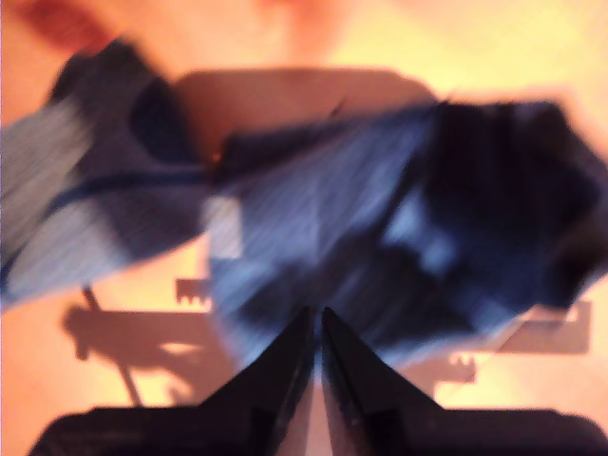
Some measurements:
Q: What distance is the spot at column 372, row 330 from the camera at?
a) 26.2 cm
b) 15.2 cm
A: b)
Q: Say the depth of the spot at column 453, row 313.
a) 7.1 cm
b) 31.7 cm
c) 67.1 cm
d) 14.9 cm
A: d)
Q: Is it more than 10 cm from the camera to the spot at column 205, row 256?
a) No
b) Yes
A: b)
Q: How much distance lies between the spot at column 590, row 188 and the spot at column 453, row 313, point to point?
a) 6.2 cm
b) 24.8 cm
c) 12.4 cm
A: a)
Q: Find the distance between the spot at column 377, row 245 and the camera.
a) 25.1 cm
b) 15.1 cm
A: b)
